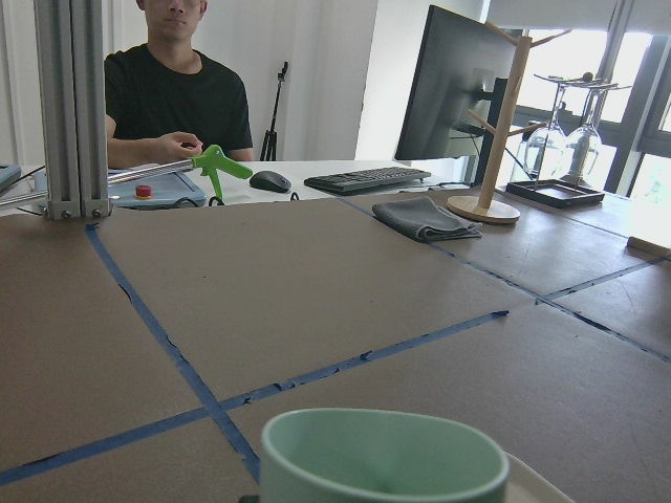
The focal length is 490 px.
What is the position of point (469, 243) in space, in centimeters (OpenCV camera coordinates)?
(19.4, -1.6, 71.2)

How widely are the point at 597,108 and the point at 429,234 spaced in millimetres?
719

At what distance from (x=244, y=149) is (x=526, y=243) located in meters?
1.073

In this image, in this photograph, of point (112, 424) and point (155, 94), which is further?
point (155, 94)

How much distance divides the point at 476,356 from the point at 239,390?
206 millimetres

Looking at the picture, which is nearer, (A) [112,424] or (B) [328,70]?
(A) [112,424]

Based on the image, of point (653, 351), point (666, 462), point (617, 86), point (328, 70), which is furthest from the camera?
point (328, 70)

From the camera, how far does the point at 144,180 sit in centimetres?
100.8

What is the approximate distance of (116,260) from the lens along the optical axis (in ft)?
1.656

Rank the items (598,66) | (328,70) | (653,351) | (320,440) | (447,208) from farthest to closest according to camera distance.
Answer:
(328,70) → (598,66) → (447,208) → (653,351) → (320,440)

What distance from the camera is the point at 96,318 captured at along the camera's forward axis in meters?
0.400

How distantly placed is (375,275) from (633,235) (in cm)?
52.4

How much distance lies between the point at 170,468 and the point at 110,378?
0.310ft

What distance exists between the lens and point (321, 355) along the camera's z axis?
391mm

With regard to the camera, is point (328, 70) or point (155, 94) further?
point (328, 70)

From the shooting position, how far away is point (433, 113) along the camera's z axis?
110.9 centimetres

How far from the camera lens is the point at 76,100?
530mm

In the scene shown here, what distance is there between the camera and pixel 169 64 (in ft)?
4.644

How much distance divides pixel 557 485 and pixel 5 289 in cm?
45.2

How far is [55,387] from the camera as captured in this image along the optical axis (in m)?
0.316

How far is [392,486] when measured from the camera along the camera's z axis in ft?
0.563

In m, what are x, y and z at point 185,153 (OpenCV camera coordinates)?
(-0.343, -0.230, 1.110)

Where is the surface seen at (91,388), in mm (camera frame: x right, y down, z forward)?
(-161, 88, 320)
